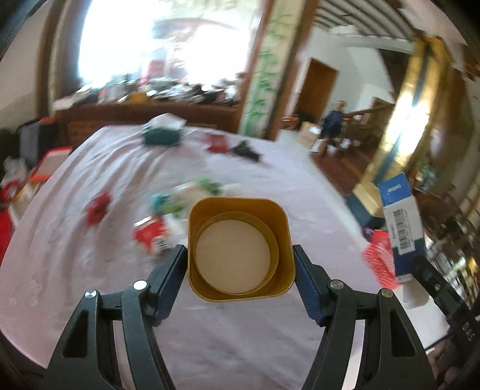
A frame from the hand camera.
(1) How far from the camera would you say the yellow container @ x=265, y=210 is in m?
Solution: 0.129 metres
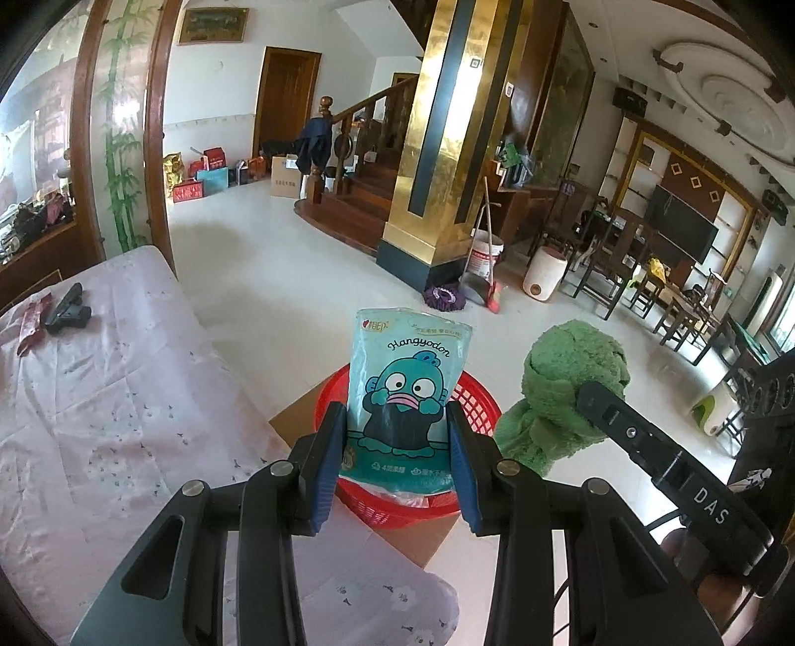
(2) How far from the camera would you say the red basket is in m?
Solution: 0.365 metres
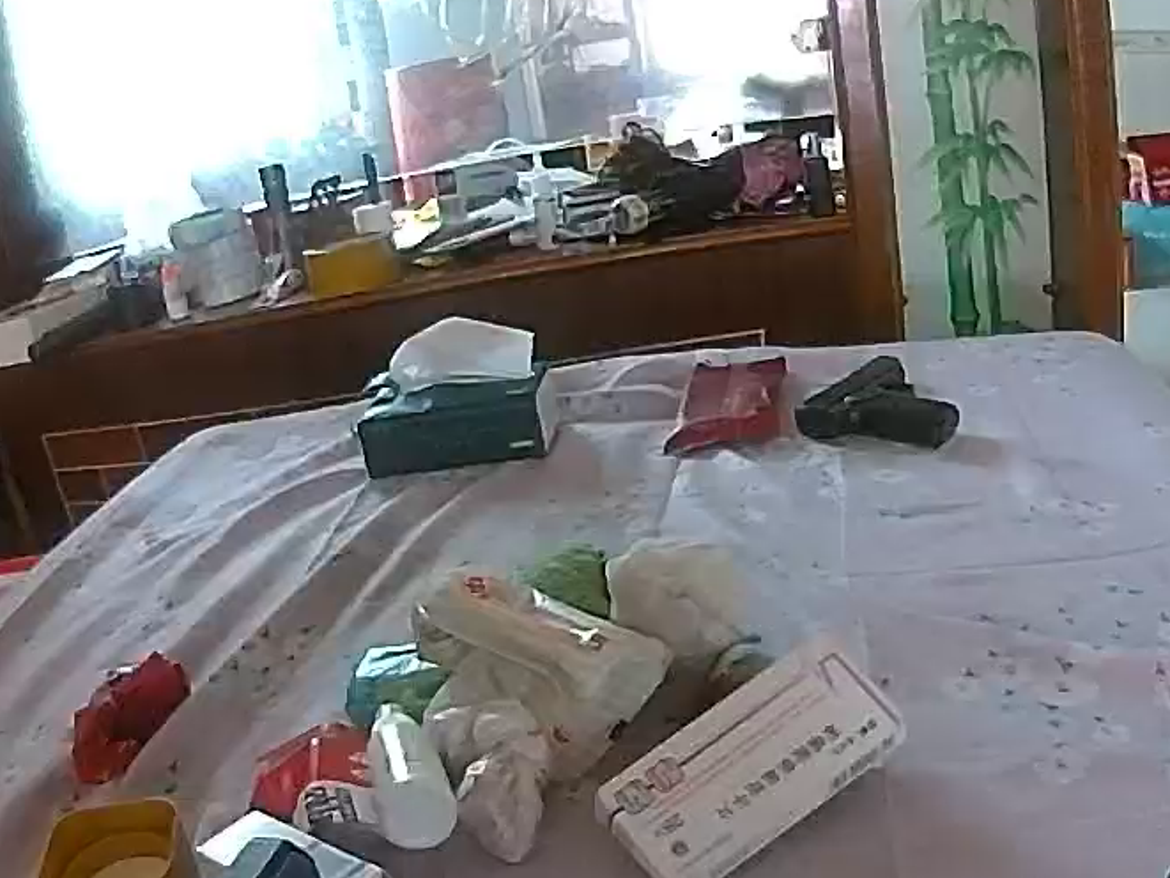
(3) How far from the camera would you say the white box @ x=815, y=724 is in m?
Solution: 0.411 metres
